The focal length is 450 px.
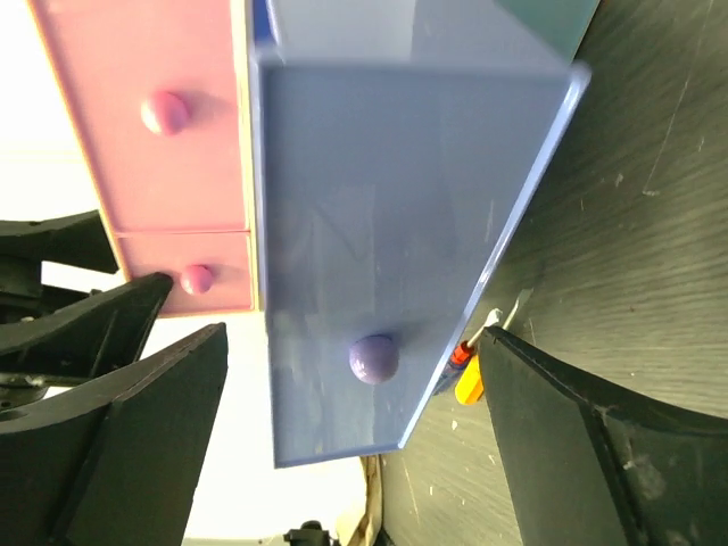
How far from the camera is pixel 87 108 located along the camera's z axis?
8.31 inches

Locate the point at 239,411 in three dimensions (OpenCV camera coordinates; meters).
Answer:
(-0.248, 0.279, 0.935)

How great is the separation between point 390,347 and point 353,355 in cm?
1.6

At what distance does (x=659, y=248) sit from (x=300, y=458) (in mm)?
199

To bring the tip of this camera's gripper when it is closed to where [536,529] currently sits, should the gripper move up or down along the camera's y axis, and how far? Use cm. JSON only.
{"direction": "down", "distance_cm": 3.8}

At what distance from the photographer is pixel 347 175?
126mm

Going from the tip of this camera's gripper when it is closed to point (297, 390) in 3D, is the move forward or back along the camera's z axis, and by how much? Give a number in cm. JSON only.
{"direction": "forward", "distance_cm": 5.1}

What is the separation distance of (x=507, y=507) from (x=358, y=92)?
297mm

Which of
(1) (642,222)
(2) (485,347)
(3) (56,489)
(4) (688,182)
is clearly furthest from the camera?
(1) (642,222)

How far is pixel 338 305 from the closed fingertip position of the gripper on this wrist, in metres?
0.019

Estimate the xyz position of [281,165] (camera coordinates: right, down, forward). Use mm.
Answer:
(-20, -30, 119)

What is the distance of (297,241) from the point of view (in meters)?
0.141

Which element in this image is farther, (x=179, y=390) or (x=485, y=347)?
(x=485, y=347)

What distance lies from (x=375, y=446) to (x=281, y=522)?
843 millimetres

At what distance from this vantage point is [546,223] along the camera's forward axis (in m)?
0.250

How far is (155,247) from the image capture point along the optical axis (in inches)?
10.59

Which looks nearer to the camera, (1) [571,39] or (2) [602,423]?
(2) [602,423]

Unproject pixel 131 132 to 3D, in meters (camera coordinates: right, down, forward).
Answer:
(-0.114, -0.073, 0.223)

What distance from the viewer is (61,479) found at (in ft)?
0.216

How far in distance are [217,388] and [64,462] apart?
68 mm

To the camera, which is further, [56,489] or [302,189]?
[302,189]

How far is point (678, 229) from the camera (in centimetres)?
17.0

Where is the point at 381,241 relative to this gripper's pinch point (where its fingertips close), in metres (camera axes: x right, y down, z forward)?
(0.010, -0.030, -0.003)

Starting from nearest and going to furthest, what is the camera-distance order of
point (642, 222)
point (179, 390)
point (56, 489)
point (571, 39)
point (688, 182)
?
1. point (56, 489)
2. point (179, 390)
3. point (688, 182)
4. point (642, 222)
5. point (571, 39)

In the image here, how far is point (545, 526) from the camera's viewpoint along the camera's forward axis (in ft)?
0.311

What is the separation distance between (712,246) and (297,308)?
15.0 cm

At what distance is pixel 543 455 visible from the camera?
0.313ft
